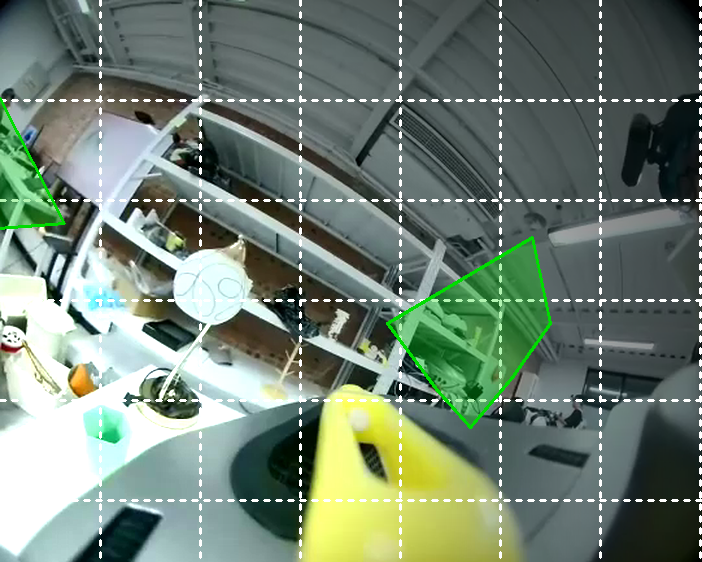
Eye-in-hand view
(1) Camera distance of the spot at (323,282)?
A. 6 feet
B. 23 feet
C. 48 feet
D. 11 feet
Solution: A
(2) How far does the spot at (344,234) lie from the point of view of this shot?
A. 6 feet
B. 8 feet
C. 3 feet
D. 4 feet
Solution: A
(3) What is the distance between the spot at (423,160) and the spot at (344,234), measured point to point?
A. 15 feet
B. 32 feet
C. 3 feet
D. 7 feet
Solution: C
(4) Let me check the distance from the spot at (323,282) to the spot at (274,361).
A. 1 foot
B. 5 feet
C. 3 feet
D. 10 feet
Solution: C
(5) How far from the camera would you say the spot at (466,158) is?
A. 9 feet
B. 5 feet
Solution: B
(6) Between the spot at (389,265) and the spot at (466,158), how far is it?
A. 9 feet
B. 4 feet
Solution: B
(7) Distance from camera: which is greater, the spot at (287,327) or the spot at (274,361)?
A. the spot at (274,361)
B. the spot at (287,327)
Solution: A
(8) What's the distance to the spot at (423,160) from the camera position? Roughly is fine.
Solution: 5 feet
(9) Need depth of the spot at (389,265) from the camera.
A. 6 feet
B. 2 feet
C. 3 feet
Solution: A
